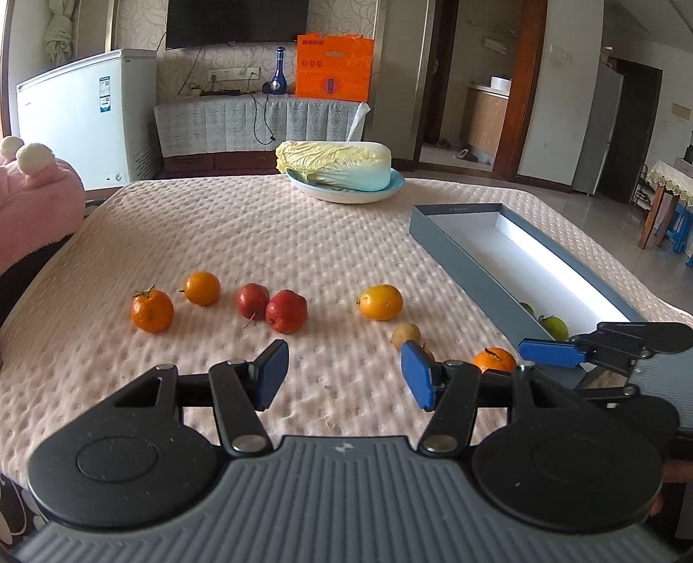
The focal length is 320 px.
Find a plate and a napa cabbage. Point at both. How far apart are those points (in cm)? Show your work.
Plate: pixel (347, 195), depth ≈ 46.6 cm
Napa cabbage: pixel (336, 163), depth ≈ 49.4 cm
Gap in the image plane ≈ 6.3 cm
Depth gap = 49.4 - 46.6 = 2.8 cm
Straight-line distance = √(gap in the image plane² + depth gap²) = √(6.3² + 2.8²) = 6.9 cm
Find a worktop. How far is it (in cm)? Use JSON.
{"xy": [260, 243], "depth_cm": 37.8}
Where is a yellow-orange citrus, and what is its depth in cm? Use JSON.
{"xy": [381, 302], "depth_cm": 27.5}
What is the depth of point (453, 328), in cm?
28.7
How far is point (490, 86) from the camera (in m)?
2.741
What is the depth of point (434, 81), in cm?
300.4
